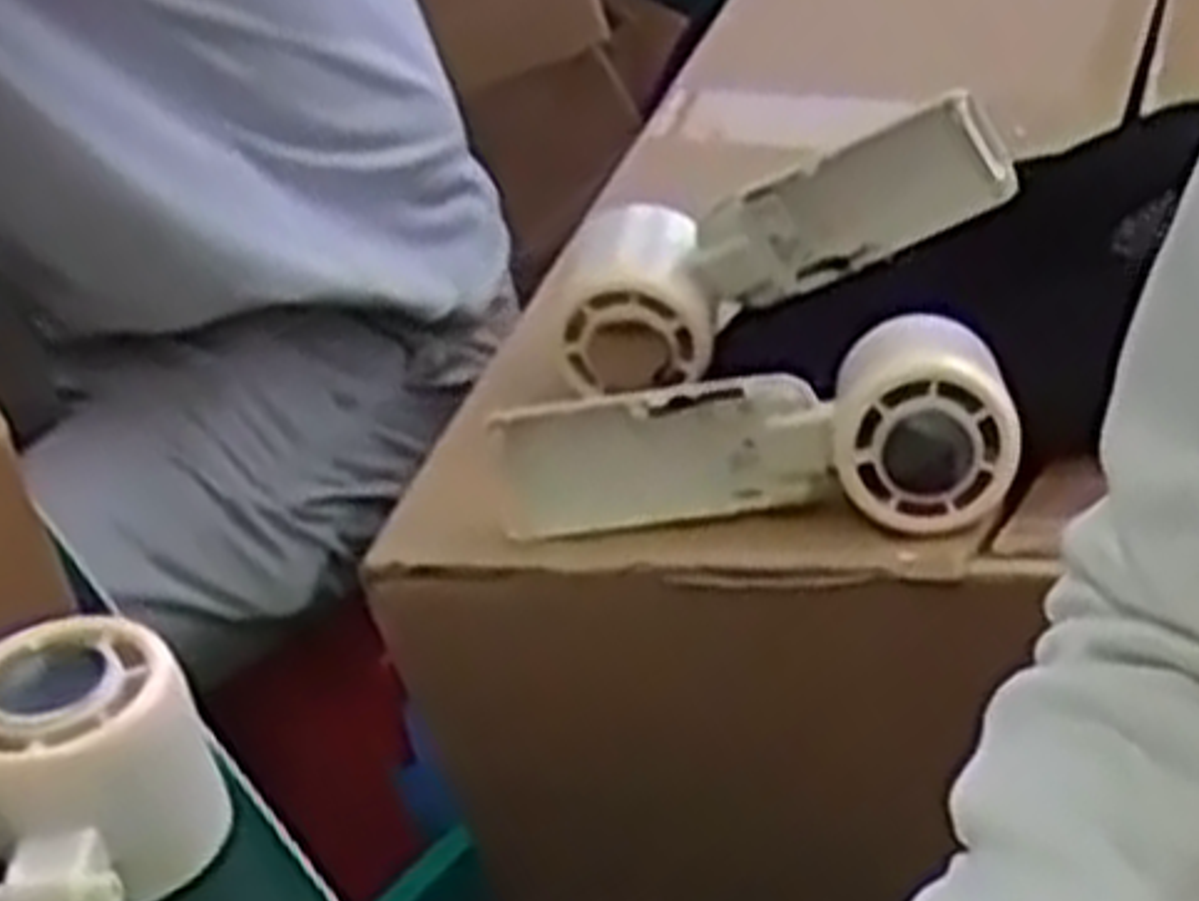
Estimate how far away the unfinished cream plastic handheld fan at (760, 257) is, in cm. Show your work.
Edge pixels: (562, 328), (1014, 170)
True span ≈ 16.5 cm
Span in pixels = √((1014 − 562)² + (328 − 170)²) = 479 px
Focal length ≈ 1930 px
Depth = focal length × true span ÷ span in pixels = 1930 × 16.5 ÷ 479 = 66.5 cm
